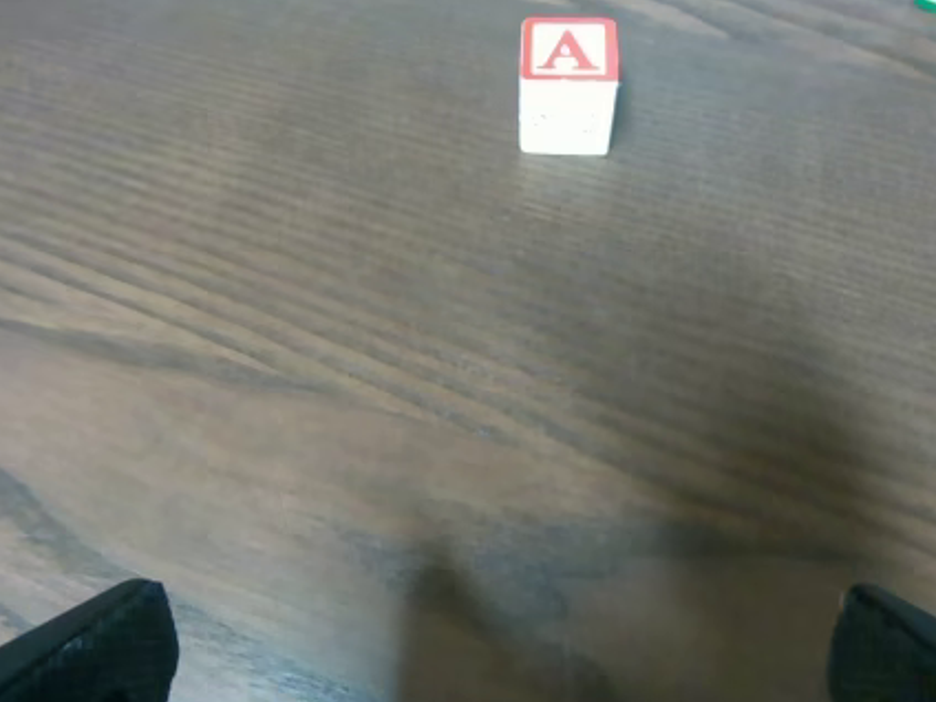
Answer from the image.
Operator: what sideways move puts the gripper in line with the block near (566, 45)?
Robot: 23 mm right
Operator: In the gripper's frame, where vertically is the block near (566, 45) compared with the gripper's line of pointing?
Robot: 64 mm up
Operator: Distance the end effector must still advance to draw even with the block near (566, 45)?
Robot: 173 mm
